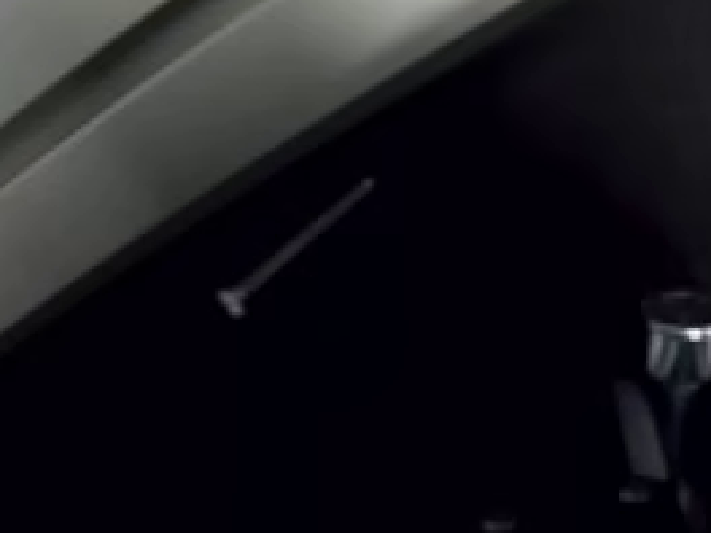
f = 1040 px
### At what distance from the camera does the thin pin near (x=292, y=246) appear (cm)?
16.6 cm

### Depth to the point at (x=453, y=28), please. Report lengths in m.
0.158 m

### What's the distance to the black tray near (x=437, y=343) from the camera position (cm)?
17.3 cm

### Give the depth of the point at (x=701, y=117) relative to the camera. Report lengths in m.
0.156 m

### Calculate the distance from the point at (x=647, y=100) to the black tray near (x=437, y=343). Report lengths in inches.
2.1 in

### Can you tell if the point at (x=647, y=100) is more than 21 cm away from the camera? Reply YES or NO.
NO

